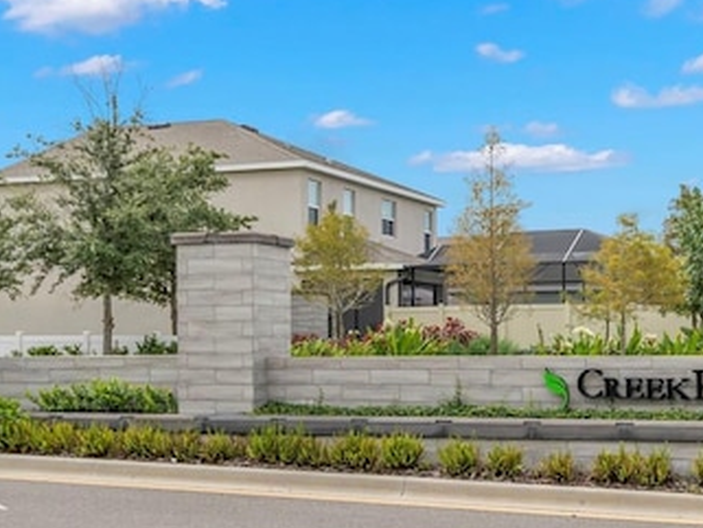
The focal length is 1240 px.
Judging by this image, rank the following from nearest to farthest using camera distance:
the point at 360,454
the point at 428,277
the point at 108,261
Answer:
the point at 360,454, the point at 108,261, the point at 428,277

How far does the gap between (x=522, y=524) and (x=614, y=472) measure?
5.45ft

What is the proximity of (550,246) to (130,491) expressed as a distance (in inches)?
1736

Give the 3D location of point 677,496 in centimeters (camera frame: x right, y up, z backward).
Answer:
(268, -191, -1039)

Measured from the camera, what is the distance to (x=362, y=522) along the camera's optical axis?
980cm

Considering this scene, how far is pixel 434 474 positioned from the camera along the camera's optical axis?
1151 centimetres

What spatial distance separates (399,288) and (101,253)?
15322mm

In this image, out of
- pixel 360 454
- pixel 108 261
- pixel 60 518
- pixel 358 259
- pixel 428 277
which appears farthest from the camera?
pixel 428 277

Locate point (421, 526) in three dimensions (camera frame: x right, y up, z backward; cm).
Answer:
(54, -203, -960)

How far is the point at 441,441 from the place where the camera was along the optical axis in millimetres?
12327

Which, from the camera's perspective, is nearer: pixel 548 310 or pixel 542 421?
pixel 542 421

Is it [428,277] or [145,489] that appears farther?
[428,277]

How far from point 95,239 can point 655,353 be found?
16.9 metres

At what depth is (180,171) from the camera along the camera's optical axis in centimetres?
3065

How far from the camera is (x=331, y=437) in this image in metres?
12.6

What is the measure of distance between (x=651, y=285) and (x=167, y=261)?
1570cm

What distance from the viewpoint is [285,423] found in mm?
12943

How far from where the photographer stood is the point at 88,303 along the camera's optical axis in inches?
1558

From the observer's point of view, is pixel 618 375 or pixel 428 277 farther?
pixel 428 277

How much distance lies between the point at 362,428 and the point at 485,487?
6.56 ft

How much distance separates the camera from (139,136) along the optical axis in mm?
35580

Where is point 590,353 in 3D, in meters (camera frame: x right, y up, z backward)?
(2.73, -1.03, -14.39)

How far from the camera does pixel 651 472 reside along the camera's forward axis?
1091 centimetres
